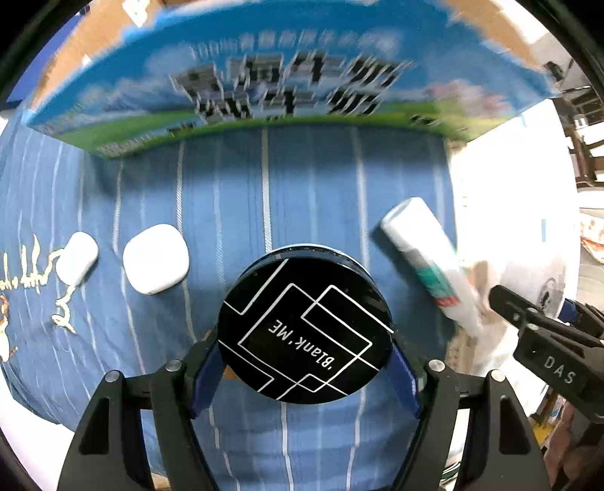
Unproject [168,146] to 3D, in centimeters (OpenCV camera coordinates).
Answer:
(-10.3, -8.3, 14.1)

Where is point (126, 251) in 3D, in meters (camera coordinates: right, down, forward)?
(-0.126, -0.003, 0.130)

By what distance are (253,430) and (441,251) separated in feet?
0.675

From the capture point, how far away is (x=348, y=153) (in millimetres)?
146

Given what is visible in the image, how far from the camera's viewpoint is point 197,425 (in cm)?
15.5

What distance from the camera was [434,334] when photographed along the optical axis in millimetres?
158

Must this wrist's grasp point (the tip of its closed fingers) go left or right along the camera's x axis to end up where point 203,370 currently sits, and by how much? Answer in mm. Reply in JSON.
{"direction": "left", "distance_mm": 37}

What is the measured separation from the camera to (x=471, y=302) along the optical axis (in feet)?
0.455

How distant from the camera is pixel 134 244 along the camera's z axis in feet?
0.429

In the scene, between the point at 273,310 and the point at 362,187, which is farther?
the point at 362,187

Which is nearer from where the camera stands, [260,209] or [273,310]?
[273,310]

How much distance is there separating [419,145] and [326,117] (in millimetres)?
75

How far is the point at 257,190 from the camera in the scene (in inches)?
5.77

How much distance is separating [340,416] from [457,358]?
116 mm

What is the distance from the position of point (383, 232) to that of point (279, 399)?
0.121 meters

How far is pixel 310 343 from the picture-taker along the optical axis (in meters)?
0.090

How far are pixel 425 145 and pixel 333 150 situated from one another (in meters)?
0.076

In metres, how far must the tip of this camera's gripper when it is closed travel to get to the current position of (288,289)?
0.051

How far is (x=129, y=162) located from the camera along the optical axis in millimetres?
139

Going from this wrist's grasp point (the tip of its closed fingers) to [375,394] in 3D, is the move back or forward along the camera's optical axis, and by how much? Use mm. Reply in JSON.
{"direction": "forward", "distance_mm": 26}

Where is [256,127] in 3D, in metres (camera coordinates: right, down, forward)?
(-0.032, -0.089, 0.142)

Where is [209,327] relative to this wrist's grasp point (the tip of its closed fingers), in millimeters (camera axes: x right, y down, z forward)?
(-67, 17, 20)

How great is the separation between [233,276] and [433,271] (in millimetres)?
134

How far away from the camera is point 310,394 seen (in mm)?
96

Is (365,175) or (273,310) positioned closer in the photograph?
(273,310)
